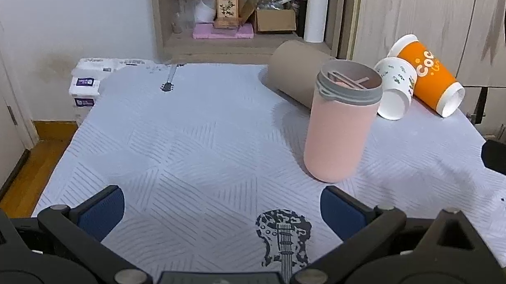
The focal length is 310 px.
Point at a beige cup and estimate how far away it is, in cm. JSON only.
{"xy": [296, 73], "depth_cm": 39.0}
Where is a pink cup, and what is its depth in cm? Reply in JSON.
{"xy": [339, 125], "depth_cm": 25.3}
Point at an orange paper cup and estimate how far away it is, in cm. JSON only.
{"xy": [429, 81], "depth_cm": 39.4}
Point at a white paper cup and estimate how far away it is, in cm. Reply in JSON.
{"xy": [394, 92], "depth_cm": 36.8}
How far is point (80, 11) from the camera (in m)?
1.108
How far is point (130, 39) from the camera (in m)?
1.175
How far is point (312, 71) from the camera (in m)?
0.373
